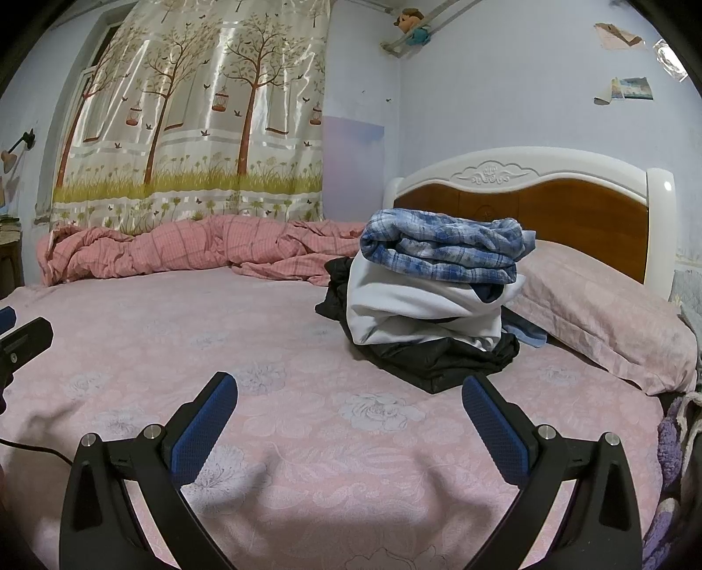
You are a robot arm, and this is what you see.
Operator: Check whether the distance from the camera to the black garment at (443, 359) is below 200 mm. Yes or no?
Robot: no
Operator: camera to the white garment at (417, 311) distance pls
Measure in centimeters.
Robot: 29.5 cm
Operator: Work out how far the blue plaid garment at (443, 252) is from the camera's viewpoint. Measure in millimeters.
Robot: 275 mm
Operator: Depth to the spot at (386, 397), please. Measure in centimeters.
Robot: 27.2 cm
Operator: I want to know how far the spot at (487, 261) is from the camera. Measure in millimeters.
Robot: 266 mm
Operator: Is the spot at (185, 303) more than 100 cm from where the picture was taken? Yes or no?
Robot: no
